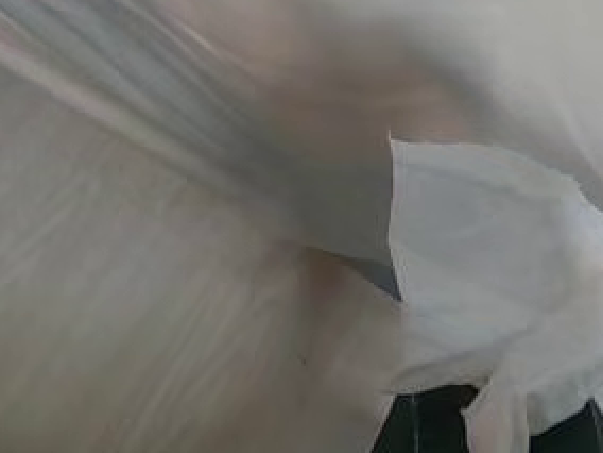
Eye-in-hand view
The estimated depth of the point at x=483, y=35 from the camera is 20.3 centimeters.
The point at x=41, y=339 and the point at x=102, y=96 are 40.4 centimeters apart.
Out of the point at x=102, y=96 and the point at x=128, y=313, closest to the camera is the point at x=102, y=96.
By my estimate, the point at x=417, y=424 is 8.1 centimeters from the camera.
